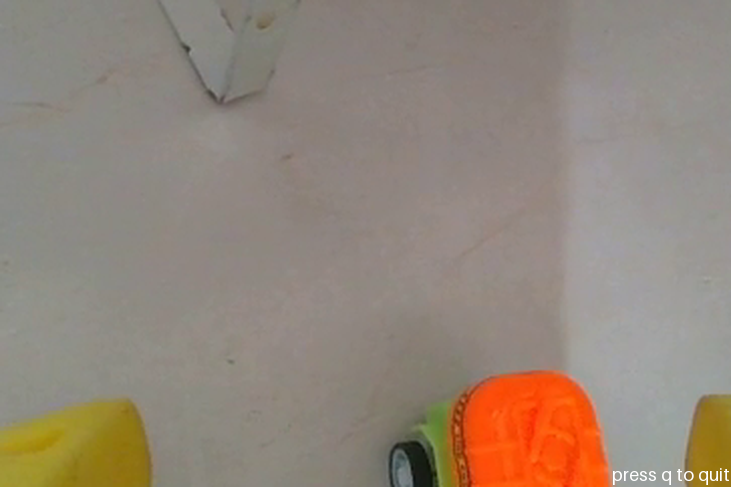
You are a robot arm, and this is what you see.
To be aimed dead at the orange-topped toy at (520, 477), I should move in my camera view down.
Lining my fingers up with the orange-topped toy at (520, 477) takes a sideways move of 1.7 centimeters to the right.
